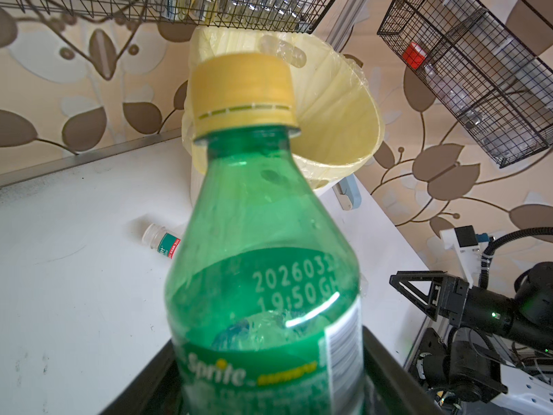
Input: Where along the depth axis is the spot at pixel (159, 237), counting from the camera (cm)?
Output: I'd say 39.1 cm.
Input: closest to cam between the spot at pixel (401, 98) and the spot at pixel (407, 59)?
Output: I'd say the spot at pixel (407, 59).
Input: Estimate the camera's range to the spot at pixel (387, 129). Give it in cm.
Output: The spot at pixel (387, 129) sits about 70.1 cm away.
Input: Quick one: how much further out is the spot at pixel (350, 36) than the spot at pixel (527, 181) (cm)?
Output: 14.2 cm farther.
